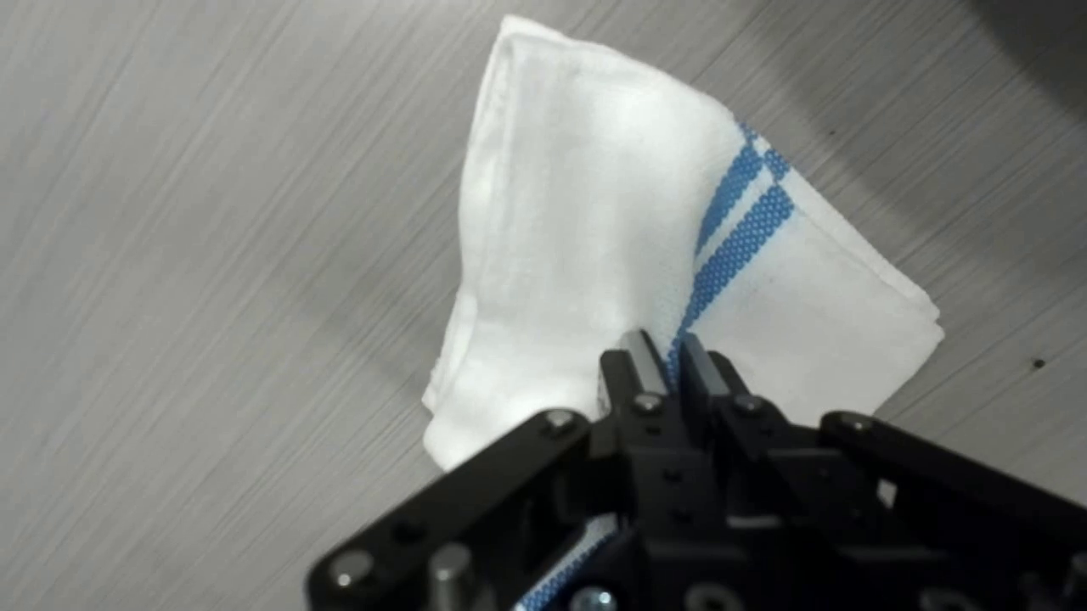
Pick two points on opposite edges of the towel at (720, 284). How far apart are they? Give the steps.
Physical span ≈ 14.7 cm
Opposite edges: (460, 239), (935, 322)
Apparent span = √((935 - 460)² + (322 - 239)²) = 482 px
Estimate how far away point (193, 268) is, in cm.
21.7
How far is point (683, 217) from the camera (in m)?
0.157
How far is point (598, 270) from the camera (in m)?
0.167
